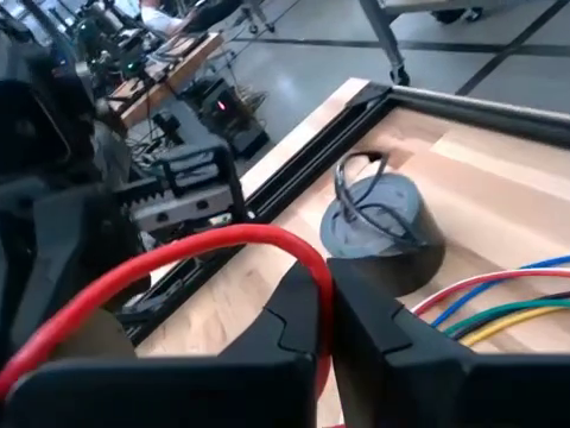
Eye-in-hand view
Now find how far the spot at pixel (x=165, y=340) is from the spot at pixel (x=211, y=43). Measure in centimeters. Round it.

It's about 169 cm.

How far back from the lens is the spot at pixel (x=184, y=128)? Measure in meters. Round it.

Estimated at 2.09 m.

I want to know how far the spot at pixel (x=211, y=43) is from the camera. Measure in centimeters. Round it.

188 cm or so.

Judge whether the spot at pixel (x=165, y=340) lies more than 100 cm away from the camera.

No

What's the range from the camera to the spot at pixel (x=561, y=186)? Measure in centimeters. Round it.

The depth is 36 cm.

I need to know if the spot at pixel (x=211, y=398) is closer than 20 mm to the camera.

No

